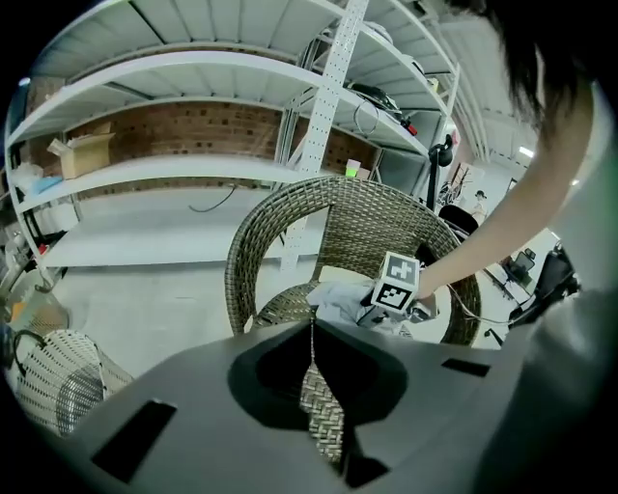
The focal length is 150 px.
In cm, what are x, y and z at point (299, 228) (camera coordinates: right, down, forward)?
(-6.8, -12.0, 77.6)

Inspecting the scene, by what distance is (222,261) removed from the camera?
0.855 meters

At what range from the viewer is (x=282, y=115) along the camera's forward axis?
0.826m

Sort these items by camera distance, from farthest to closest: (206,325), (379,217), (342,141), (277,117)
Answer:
(342,141), (277,117), (206,325), (379,217)

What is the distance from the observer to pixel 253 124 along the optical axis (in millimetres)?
835

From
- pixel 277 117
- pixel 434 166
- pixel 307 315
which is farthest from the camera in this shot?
pixel 277 117

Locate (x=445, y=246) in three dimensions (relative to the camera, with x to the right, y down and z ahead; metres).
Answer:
(0.353, -0.011, 0.311)

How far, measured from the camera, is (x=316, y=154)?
575 mm

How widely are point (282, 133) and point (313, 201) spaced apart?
3.152 ft

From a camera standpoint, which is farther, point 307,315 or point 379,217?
point 379,217

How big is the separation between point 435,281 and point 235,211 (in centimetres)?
125.8

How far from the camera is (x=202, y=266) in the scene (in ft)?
2.547

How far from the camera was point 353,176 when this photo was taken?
80.3cm

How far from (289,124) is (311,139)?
0.597 metres

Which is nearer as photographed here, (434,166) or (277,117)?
(434,166)

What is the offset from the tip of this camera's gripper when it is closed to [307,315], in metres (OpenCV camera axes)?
(-0.020, 0.100, 0.221)

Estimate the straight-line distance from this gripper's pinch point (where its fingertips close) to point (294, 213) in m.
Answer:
0.255

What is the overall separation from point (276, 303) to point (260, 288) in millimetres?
522

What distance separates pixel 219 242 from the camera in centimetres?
75.5

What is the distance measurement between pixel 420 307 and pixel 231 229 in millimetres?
1017

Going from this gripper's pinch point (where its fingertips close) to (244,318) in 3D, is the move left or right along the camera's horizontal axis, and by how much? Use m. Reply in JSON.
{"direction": "left", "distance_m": 0.122}

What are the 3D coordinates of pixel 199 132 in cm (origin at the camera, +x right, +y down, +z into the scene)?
(-79.4, -83.1, 70.7)

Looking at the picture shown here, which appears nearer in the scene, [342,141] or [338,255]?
[338,255]

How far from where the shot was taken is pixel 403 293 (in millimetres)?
224

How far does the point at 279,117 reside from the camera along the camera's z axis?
34.07 inches

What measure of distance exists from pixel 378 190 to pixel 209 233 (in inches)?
36.00

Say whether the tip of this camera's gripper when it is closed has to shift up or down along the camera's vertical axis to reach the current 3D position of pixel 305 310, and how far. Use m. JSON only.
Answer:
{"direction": "down", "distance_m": 0.091}
